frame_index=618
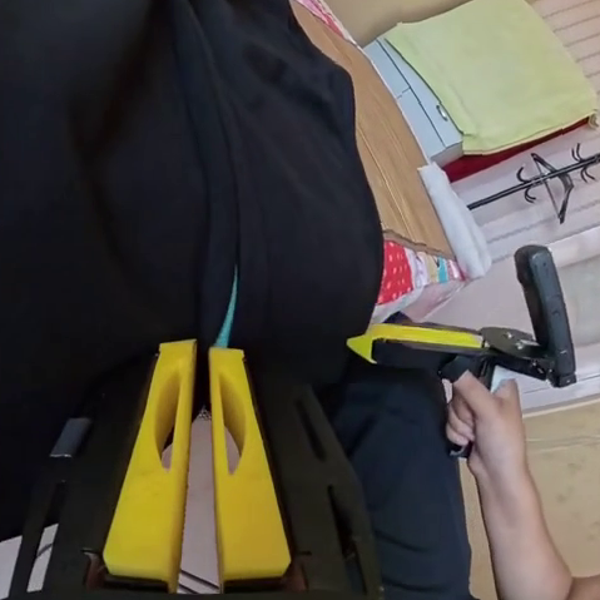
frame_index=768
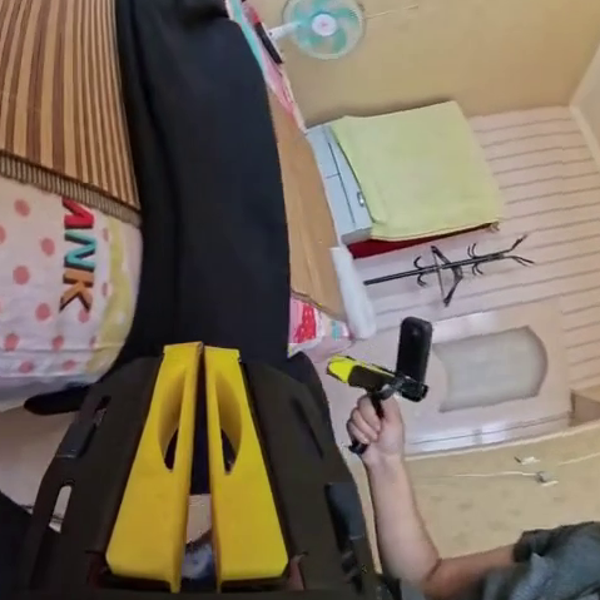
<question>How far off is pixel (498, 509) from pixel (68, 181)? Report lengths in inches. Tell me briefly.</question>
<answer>They're about 56.4 inches apart.</answer>
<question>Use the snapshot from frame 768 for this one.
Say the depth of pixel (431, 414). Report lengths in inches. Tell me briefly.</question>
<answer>Its depth is about 96.2 inches.</answer>
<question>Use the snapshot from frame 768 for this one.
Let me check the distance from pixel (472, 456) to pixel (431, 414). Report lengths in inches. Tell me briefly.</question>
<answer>It comes to 36.5 inches.</answer>
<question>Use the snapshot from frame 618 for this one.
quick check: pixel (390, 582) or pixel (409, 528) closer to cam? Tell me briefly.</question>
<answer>The closer one is pixel (390, 582).</answer>
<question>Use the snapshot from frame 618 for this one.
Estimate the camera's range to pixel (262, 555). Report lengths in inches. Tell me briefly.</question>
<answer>I'd estimate 2.2 inches.</answer>
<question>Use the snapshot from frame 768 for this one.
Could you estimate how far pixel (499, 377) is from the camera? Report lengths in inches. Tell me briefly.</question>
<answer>Somewhere near 91.5 inches.</answer>
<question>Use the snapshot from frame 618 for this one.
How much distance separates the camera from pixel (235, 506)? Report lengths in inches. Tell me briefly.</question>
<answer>About 2.6 inches.</answer>
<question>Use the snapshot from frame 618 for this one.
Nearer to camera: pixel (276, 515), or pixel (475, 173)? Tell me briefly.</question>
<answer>Should be pixel (276, 515).</answer>
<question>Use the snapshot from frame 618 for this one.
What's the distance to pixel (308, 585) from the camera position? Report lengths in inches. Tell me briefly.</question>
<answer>Depth: 2.1 inches.</answer>
